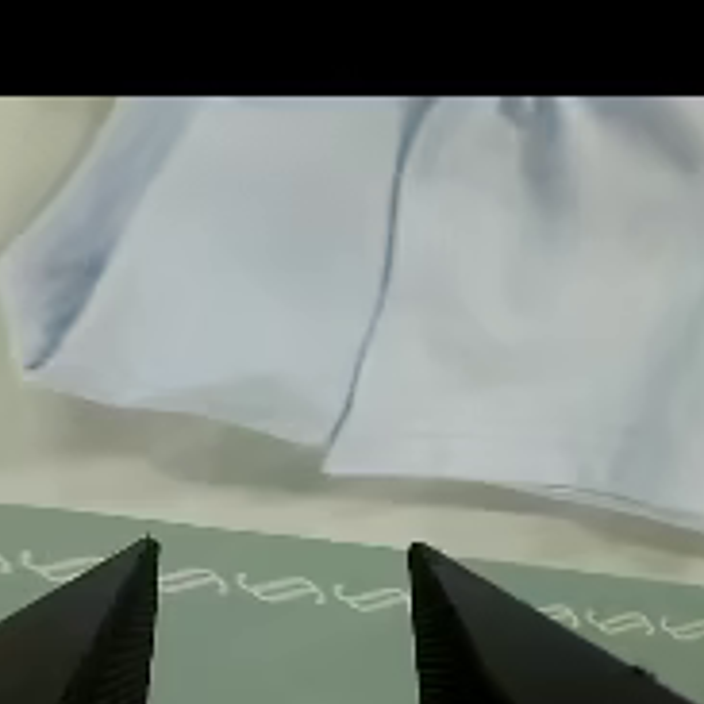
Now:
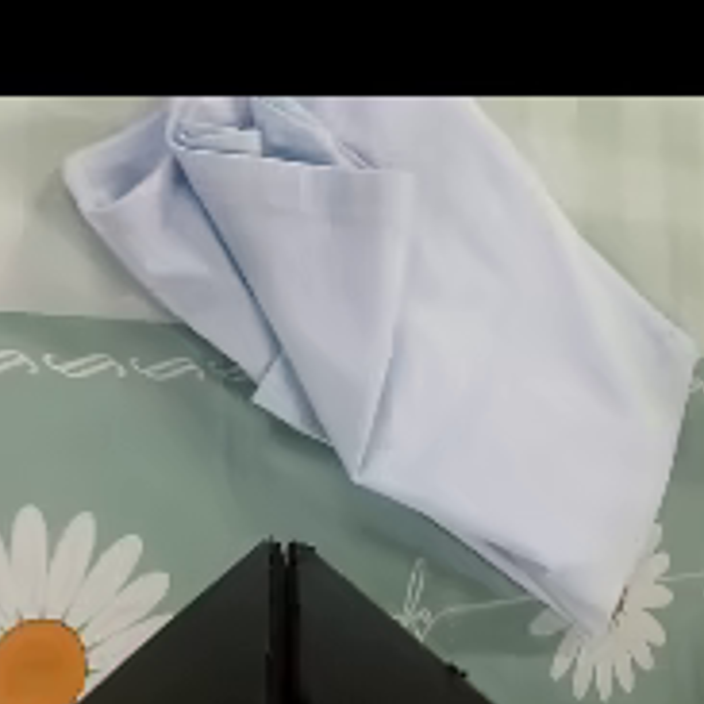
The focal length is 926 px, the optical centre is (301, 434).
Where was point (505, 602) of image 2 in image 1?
out of view
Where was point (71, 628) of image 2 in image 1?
out of view
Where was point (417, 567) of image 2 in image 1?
out of view
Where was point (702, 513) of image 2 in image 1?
out of view
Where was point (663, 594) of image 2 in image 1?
out of view
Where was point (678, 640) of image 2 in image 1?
out of view
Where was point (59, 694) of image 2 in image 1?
out of view
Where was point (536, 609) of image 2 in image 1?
out of view
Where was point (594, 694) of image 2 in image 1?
out of view
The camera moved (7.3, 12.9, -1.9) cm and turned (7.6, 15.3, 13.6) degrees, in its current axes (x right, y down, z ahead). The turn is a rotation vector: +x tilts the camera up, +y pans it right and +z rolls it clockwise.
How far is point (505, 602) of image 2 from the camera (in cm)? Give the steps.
Same point in image 1: out of view, so can't triangulate
Depth by eye ≈ 46.1 cm
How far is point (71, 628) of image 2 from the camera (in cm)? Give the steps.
Same point in image 1: out of view, so can't triangulate
Depth by eye ≈ 34.0 cm
